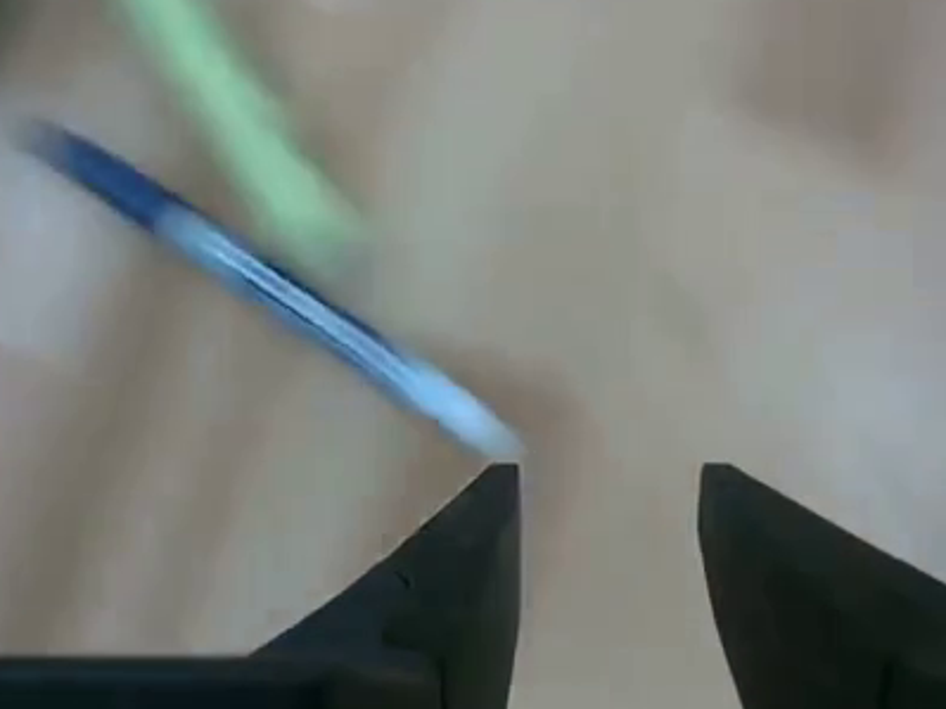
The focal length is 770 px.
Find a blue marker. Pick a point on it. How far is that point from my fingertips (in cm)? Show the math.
Where the fingertips would meet: at (611, 488), depth ≈ 10.9 cm
Blue marker: at (103, 174), depth ≈ 18.6 cm
Forward = object depth - fingertip depth = 18.6 - 10.9 = 7.7 cm
Right of the fingertips ≈ -11.6 cm
Down from the fingertips ≈ -6.3 cm
Total distance = √(forward² + right² + down²) = √(7.7² + (-11.6)² + (-6.3)²) = 15.3 cm
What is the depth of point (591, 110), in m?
0.18
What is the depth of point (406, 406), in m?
0.18
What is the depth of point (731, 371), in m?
0.18
